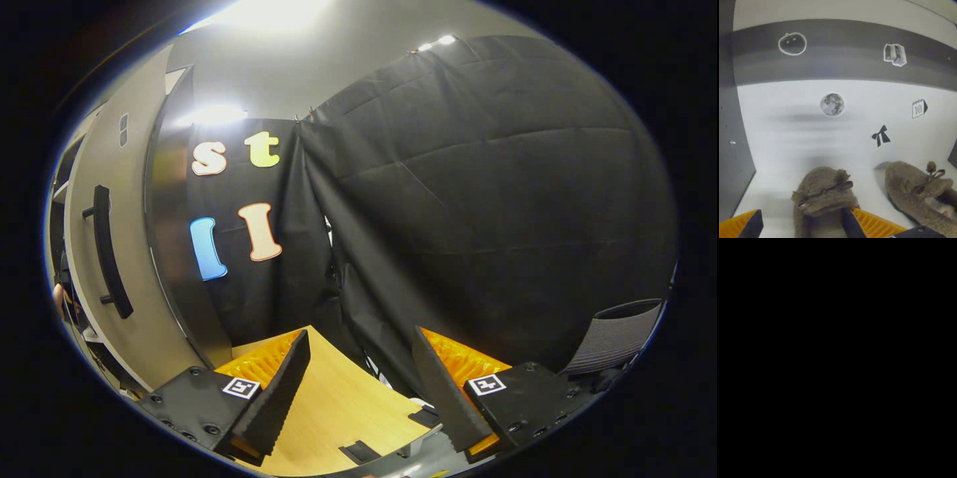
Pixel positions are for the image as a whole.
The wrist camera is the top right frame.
Prompt: What's the spatial distance between the surface at x=849, y=49 and the surface at x=725, y=146? A rough figure will do.
Response: 24 cm

Prompt: What's the spatial distance between the surface at x=804, y=157 and the surface at x=743, y=78? A rough figure will do.
Response: 19 cm

Prompt: What's the spatial distance between the surface at x=815, y=48 and the surface at x=772, y=153? A rough figure will do.
Response: 22 cm

